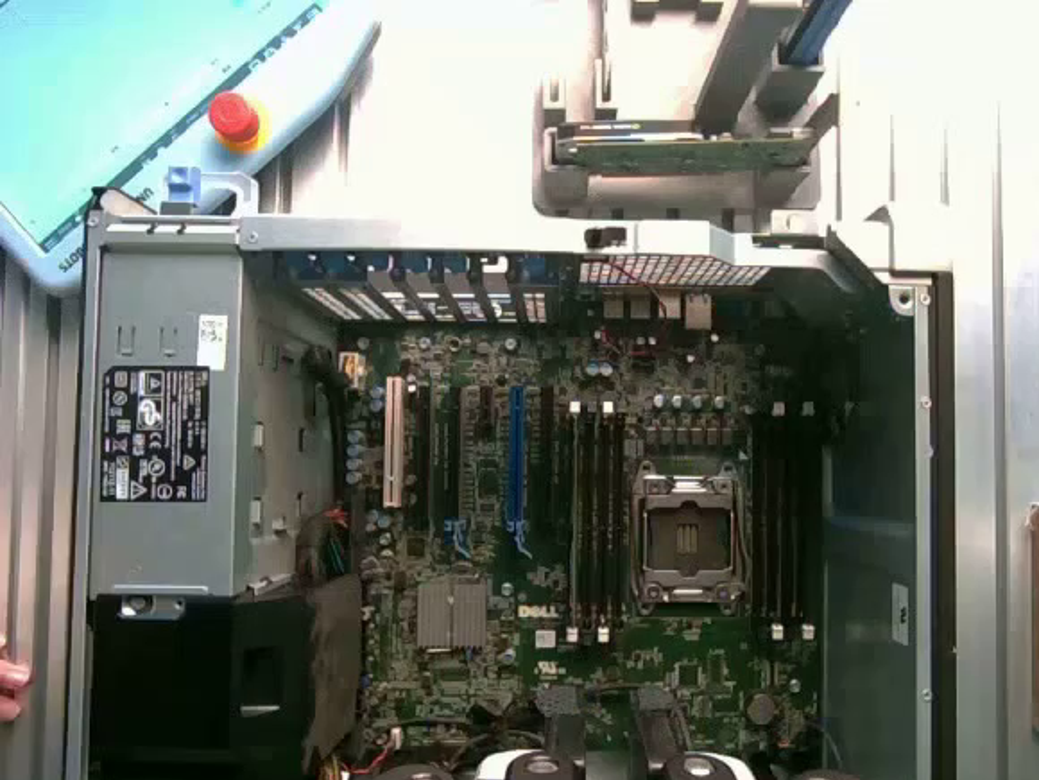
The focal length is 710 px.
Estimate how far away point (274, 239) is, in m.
0.16
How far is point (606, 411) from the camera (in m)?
0.23
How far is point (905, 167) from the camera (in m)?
0.24
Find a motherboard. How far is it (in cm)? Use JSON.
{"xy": [586, 510], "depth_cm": 22.9}
